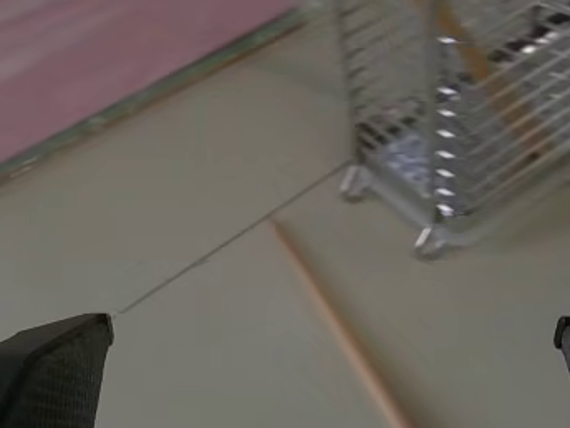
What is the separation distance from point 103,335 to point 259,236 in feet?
0.77

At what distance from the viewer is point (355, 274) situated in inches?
11.79

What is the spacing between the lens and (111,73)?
458mm

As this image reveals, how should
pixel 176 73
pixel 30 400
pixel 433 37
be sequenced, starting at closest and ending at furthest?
pixel 30 400 → pixel 433 37 → pixel 176 73

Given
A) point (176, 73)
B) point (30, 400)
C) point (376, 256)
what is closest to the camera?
point (30, 400)

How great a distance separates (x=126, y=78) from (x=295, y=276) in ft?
0.71

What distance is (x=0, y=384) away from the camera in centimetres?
6.8

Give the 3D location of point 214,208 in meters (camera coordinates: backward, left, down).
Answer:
(-0.352, 0.038, -0.003)

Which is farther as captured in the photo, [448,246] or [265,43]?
[265,43]

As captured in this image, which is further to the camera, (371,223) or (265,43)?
(265,43)

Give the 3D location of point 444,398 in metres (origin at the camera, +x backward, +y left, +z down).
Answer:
(-0.246, -0.061, 0.071)

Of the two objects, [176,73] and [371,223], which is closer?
[371,223]

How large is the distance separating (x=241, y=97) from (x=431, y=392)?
239 millimetres

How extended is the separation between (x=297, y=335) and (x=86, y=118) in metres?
0.23

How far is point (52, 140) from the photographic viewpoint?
1.379 feet

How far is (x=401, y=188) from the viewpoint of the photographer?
12.87 inches

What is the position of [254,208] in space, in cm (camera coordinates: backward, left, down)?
(-34.6, 1.6, -0.2)

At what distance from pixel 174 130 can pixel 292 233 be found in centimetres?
12.5

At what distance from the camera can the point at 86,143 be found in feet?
1.38

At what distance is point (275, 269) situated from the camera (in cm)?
31.2

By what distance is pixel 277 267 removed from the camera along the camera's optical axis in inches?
12.31

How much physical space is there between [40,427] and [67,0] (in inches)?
21.20

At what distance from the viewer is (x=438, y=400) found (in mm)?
246
